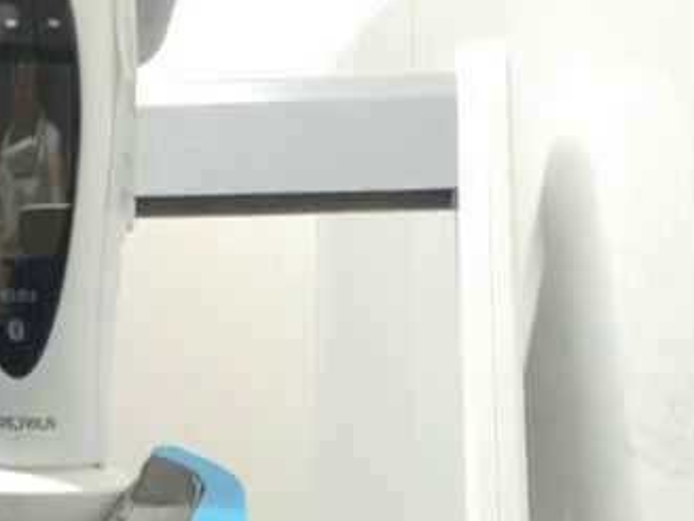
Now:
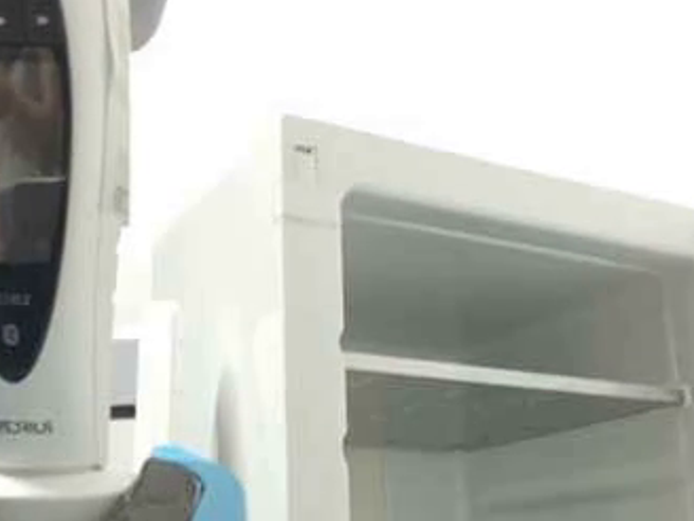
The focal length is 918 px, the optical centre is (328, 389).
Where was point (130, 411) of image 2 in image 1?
[448, 199]
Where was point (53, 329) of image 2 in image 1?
moved
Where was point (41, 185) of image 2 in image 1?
moved
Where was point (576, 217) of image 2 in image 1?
out of view
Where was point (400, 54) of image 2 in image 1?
out of view
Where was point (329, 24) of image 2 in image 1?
out of view
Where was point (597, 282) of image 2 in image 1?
out of view
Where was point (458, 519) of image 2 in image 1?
out of view
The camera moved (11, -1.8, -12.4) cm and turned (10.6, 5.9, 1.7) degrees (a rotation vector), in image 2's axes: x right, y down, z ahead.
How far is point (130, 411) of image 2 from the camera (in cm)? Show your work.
Match in image 1: (448, 199)
Lens distortion: small
Without the rotation = (448, 199) rotated by (-10.6, -5.9, -1.7) degrees = (348, 370)
Parallax in x = 348 - 130 = 218 px
Pixels from centre = 348 - 328 = 20 px
Depth = (focal length * move right - pixels from centre * move ahead) / parallax = (918 * 11 - 20 * (-12.4)) / 218 = (10098 - (-248)) / 218 = 10346 / 218 = 47.5 cm
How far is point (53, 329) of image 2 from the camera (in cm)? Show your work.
Match in image 1: it moved, so can't triangulate
Depth ~ 11.6 cm
